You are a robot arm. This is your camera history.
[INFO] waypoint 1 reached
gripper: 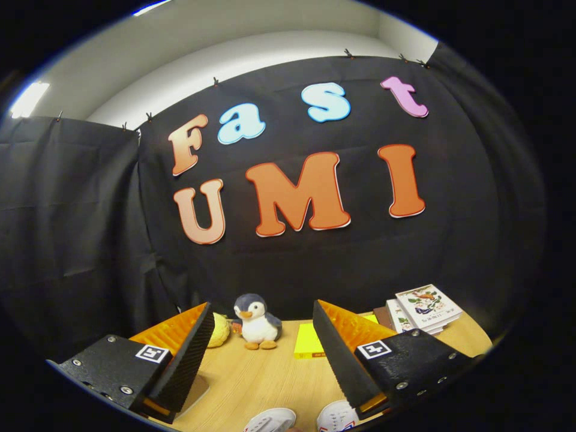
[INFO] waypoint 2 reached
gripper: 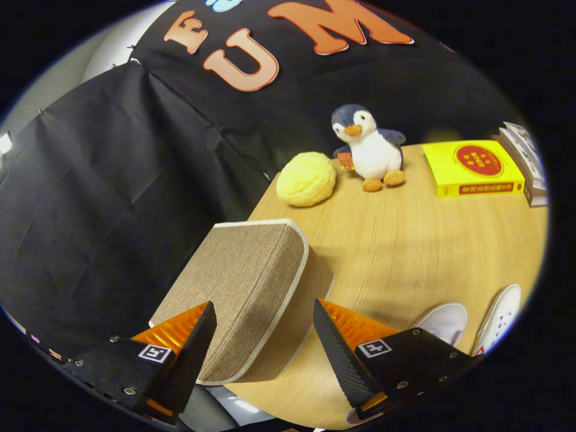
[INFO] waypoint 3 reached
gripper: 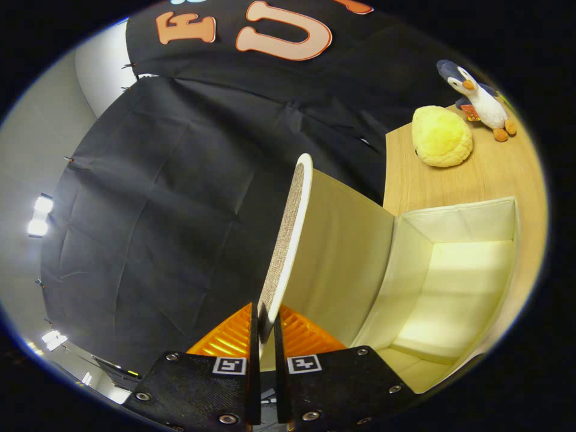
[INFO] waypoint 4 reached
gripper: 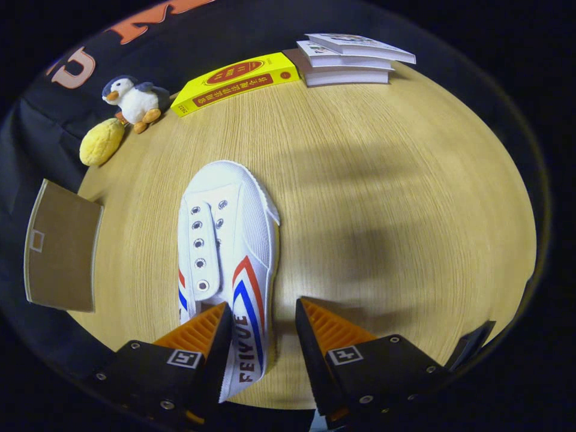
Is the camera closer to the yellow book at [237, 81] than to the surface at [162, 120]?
Yep
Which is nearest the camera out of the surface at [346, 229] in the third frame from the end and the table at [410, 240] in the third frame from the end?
The table at [410, 240] in the third frame from the end
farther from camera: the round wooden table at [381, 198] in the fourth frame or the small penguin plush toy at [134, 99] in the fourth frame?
The small penguin plush toy
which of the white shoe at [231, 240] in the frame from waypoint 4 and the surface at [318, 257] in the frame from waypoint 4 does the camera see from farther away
The surface at [318, 257] in the frame from waypoint 4
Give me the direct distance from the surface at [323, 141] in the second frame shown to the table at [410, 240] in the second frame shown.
642 mm
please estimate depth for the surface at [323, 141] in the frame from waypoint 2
798 mm
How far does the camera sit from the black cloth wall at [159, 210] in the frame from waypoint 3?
677 mm
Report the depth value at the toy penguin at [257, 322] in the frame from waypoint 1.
545 mm
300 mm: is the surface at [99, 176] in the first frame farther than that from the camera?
Yep
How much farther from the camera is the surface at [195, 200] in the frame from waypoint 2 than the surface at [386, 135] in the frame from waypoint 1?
277 mm
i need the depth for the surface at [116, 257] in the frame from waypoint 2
614 mm
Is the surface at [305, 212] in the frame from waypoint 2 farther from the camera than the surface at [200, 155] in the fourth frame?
Yep
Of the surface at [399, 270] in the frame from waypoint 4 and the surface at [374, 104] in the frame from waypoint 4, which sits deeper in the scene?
The surface at [374, 104] in the frame from waypoint 4
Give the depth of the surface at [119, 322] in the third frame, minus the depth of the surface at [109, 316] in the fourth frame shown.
344 mm
